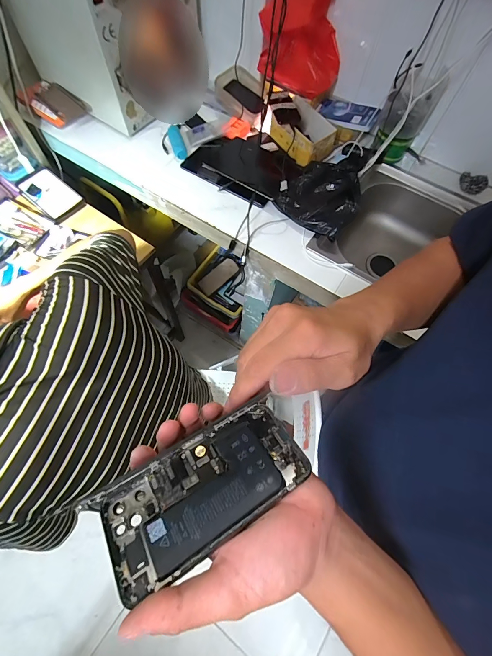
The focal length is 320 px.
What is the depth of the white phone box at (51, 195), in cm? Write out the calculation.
Edges: (29, 175), (71, 213)
True size: about 16.2 cm
Size in the image = sqrt((71 - 29)^2 + (213 - 175)^2) = 57 px
Distance = focal length * true size / size in the image = 320 * 16.2 / 57 = 90.9 cm
